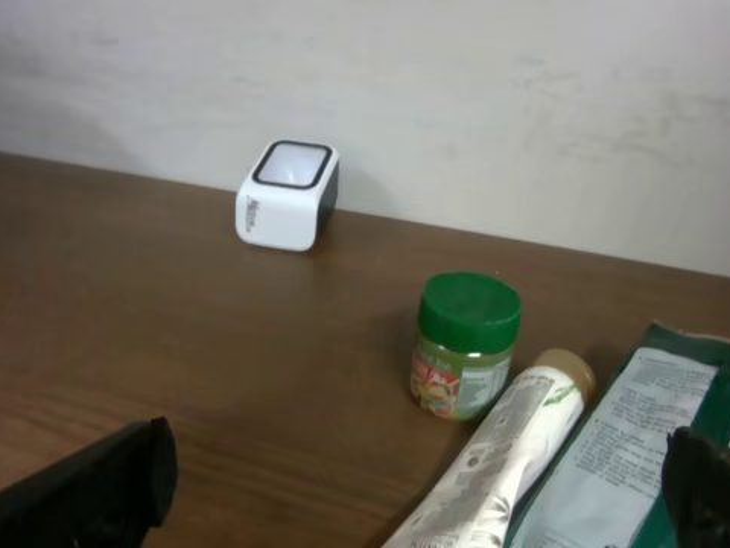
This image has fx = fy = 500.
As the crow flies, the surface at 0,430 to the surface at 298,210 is 30.2 cm.
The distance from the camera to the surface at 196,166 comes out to 69.7 cm.
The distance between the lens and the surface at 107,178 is 70.7 cm.
